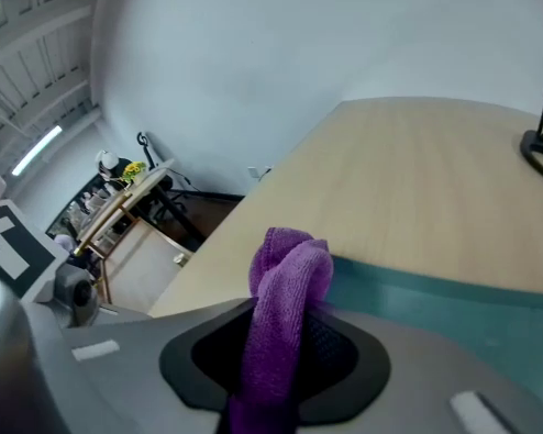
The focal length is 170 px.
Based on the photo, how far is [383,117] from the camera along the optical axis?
32.9cm

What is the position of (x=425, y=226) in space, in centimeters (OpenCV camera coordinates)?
(14.6, 0.9, 12.1)

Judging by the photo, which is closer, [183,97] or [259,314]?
[259,314]

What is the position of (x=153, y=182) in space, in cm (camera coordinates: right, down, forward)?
(-75.9, -21.8, 93.5)

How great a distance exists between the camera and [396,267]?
11.2 centimetres

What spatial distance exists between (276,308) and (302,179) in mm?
212

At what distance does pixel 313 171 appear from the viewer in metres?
0.259

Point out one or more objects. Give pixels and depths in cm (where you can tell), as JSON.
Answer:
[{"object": "cloth", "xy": [284, 282], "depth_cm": 8.5}, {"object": "tray", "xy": [480, 326]}]

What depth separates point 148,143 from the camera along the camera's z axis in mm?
1937

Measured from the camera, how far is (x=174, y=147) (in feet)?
5.466

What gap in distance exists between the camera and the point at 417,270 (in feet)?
0.332

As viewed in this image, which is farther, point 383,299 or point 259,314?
point 383,299

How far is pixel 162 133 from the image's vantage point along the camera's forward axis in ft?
5.184

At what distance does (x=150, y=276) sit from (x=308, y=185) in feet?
1.447

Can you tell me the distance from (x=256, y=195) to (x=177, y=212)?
4.404 feet

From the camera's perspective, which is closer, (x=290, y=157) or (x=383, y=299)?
(x=383, y=299)

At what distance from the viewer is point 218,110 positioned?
991mm

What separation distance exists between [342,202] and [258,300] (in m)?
0.152
